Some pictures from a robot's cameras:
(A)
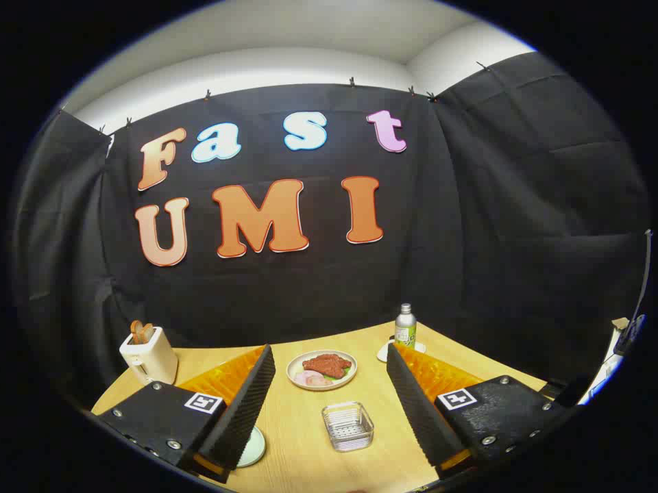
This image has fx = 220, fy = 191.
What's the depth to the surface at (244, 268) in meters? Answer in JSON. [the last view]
{"value_m": 0.776}

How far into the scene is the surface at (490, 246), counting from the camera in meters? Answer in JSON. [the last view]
{"value_m": 0.761}

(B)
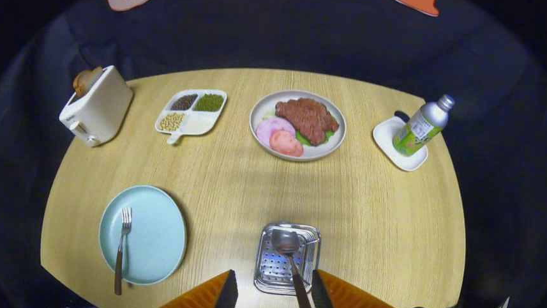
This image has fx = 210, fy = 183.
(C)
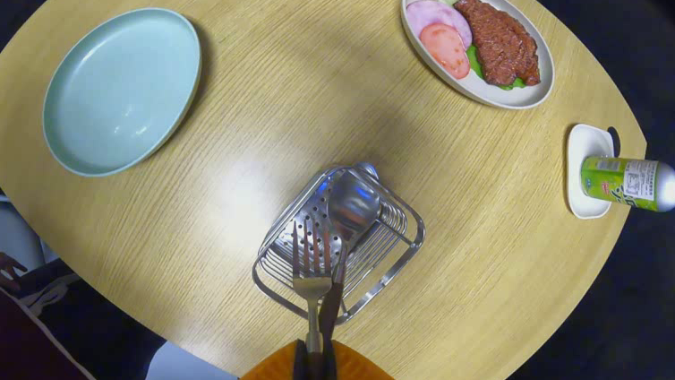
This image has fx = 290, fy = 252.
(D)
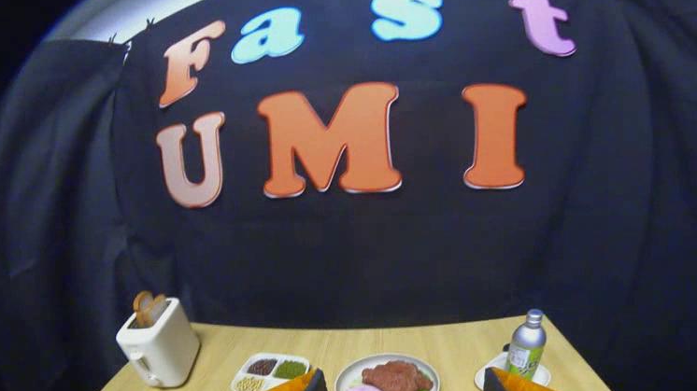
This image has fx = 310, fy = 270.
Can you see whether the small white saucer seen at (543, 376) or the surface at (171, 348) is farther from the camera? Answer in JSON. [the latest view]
{"value": "surface at (171, 348)"}

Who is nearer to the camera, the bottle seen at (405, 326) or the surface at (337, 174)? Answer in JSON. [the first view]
{"value": "bottle seen at (405, 326)"}

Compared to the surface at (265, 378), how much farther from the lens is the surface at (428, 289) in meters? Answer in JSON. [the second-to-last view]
{"value_m": 0.199}

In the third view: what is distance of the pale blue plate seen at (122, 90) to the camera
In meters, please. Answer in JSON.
{"value_m": 0.228}

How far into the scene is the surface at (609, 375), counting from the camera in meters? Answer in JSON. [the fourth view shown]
{"value_m": 0.518}

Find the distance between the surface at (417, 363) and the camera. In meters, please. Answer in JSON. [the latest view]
{"value_m": 0.489}

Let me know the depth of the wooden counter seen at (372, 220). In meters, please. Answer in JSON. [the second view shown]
{"value_m": 0.323}

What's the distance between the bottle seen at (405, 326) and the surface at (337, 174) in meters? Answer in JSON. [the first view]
{"value_m": 0.651}

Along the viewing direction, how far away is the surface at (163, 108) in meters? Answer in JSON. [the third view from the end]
{"value_m": 0.484}

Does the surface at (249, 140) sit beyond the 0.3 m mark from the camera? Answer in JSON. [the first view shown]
{"value": true}

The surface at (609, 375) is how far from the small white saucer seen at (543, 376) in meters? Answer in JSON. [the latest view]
{"value_m": 0.524}

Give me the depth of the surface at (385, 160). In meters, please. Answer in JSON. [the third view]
{"value_m": 0.274}

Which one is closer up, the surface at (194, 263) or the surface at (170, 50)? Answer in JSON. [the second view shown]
{"value": "surface at (194, 263)"}

